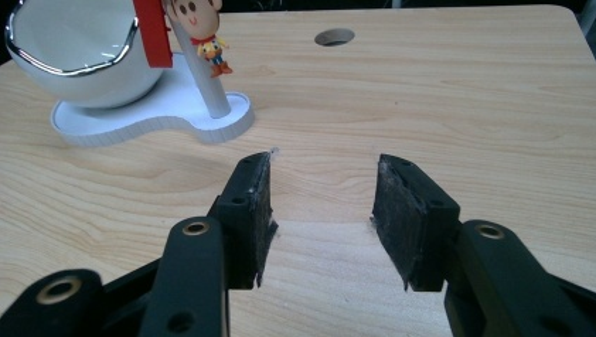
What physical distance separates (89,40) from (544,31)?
485 millimetres

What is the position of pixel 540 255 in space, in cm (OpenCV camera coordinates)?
(13.1, 4.7, 16.6)

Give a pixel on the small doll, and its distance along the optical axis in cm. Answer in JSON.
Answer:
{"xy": [203, 31], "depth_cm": 19.6}

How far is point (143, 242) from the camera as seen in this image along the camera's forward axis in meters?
0.21

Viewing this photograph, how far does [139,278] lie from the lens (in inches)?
2.62

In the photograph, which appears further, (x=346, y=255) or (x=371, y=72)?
(x=371, y=72)

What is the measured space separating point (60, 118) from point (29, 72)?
68 mm

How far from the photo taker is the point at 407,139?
241 mm

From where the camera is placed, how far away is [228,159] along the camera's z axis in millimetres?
258

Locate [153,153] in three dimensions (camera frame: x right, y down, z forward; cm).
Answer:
(-13.1, -1.3, 27.9)

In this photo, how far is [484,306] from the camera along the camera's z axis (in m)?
0.06

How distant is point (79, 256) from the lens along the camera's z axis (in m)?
0.21

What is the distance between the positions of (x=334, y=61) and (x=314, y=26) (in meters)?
0.11

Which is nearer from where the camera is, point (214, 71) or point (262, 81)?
point (214, 71)

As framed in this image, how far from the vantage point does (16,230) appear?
241 mm

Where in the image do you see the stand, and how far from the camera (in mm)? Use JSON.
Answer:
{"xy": [211, 122], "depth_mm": 275}

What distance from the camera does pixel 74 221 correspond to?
23.7cm

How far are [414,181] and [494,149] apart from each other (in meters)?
0.17

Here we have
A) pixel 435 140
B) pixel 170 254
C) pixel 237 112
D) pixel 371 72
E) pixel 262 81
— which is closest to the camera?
pixel 170 254
